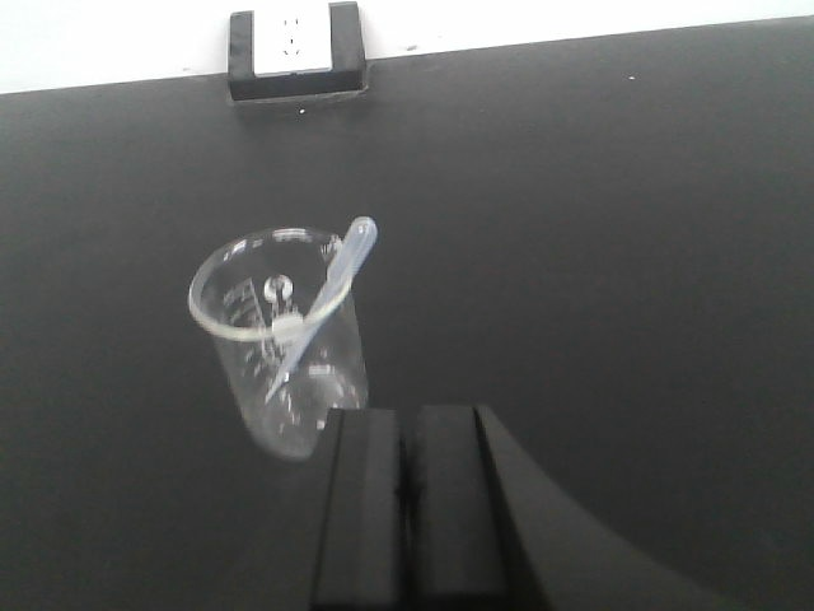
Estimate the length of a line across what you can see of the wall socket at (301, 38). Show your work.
Physical size ≈ 8.3 cm
Edges: (253, 38), (330, 38)
Size in pixels = 330 − 253 = 77 px
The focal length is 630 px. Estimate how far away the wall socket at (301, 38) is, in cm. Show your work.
Depth = focal length × physical size ÷ size in pixels = 630 × 8.3 ÷ 77 = 67.9 cm
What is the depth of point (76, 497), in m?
0.315
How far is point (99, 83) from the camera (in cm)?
75.9
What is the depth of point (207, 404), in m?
0.354
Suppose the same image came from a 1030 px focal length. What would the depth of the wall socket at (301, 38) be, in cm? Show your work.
Depth = focal length × physical size ÷ size in pixels = 1030 × 8.3 ÷ 77 = 111.0 cm
